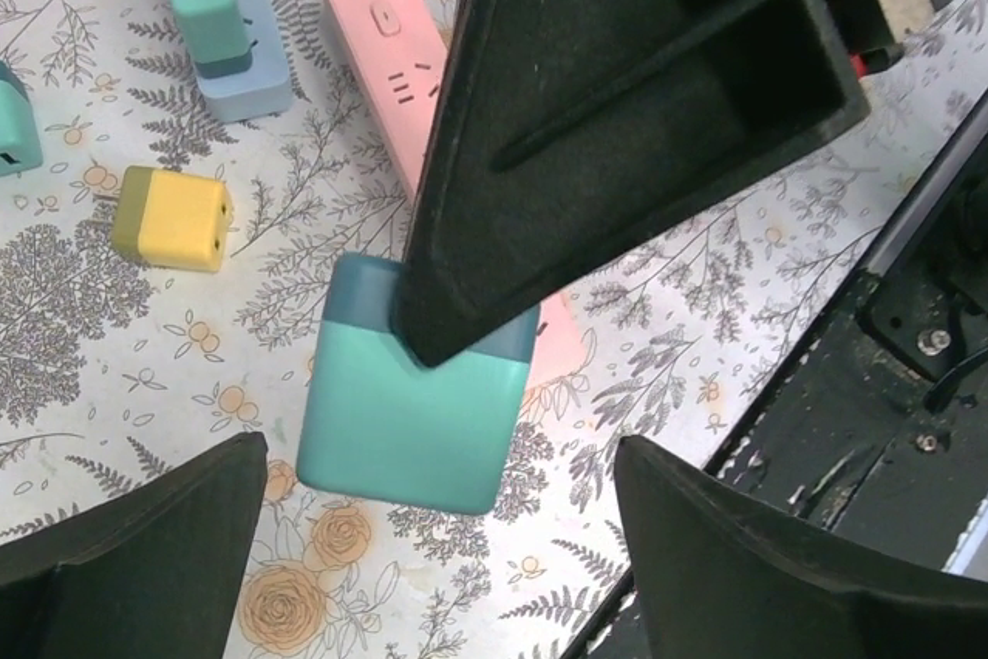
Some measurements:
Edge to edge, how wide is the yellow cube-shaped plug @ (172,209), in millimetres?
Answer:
49 mm
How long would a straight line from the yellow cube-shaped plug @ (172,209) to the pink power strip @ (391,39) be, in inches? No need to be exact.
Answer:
5 in
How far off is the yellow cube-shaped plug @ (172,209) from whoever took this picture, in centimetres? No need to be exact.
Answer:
30 cm
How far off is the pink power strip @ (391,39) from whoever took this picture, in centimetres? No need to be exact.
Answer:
32 cm
